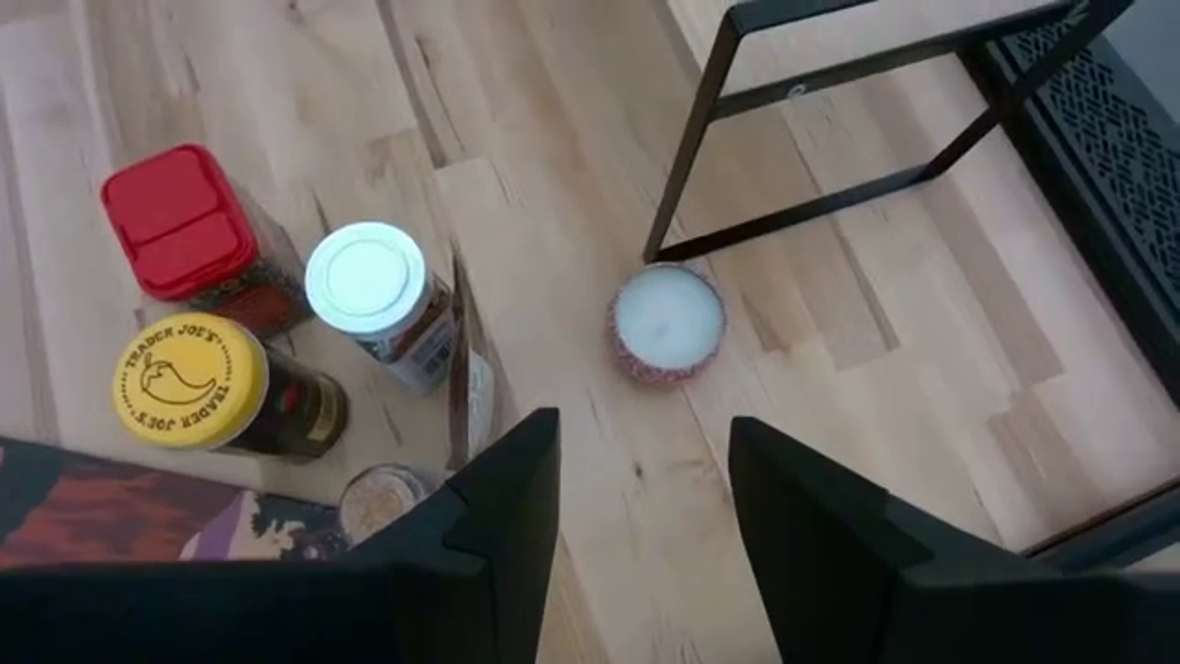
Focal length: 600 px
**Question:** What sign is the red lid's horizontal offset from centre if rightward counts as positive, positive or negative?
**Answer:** Negative

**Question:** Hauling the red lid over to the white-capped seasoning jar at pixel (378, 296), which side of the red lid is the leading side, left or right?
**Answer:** Right

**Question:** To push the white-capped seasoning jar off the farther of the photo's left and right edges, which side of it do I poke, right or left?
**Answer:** Left

